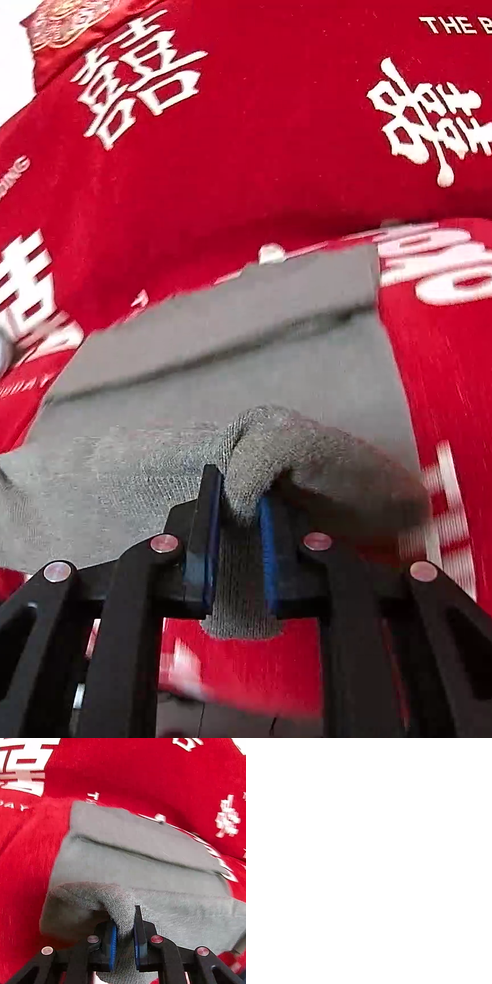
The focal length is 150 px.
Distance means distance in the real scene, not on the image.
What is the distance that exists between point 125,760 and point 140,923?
45.7cm

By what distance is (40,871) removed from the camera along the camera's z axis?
0.19 metres

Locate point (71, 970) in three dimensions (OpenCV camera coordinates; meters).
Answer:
(-0.023, 0.048, 0.050)

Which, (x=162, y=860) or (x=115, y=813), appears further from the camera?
(x=115, y=813)

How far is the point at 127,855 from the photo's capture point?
0.27 meters

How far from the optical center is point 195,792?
45.4 cm

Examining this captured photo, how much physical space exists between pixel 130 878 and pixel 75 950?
6.75 inches

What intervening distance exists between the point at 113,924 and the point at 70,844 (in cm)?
17.1

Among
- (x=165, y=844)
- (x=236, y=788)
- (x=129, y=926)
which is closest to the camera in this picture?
(x=129, y=926)

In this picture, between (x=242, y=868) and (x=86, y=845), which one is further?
(x=242, y=868)

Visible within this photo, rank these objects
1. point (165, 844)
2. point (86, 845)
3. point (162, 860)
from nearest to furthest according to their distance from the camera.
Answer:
point (86, 845) < point (162, 860) < point (165, 844)

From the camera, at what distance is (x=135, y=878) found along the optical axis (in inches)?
9.24

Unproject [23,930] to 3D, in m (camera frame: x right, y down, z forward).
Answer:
(-0.120, 0.081, 0.134)

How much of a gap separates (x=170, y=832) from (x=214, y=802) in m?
0.28

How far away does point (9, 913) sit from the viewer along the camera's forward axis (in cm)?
13.9

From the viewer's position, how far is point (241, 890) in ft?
1.40

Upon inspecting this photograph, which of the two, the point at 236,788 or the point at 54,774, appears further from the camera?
the point at 236,788

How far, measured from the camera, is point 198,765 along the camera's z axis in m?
0.41

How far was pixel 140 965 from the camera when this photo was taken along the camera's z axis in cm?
6.1

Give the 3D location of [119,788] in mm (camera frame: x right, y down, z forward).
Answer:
(-11, -232, 438)

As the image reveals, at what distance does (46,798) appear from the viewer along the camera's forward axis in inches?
15.85

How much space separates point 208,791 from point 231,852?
14.95 inches

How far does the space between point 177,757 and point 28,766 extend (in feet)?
1.61
